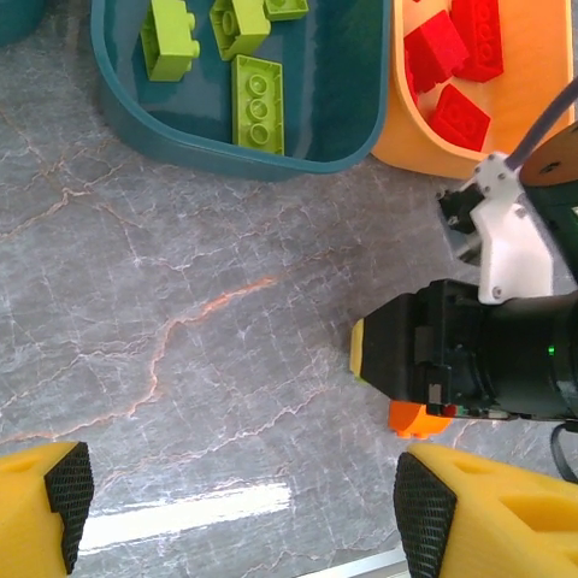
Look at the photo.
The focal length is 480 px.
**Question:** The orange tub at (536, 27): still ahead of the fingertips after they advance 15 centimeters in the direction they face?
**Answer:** Yes

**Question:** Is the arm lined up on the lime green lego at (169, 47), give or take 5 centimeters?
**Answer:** No

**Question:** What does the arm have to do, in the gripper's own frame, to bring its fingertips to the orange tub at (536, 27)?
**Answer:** 22 centimeters to the right / 10 centimeters up / 34 centimeters forward

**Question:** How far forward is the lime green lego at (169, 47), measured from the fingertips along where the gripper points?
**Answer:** 22 centimeters

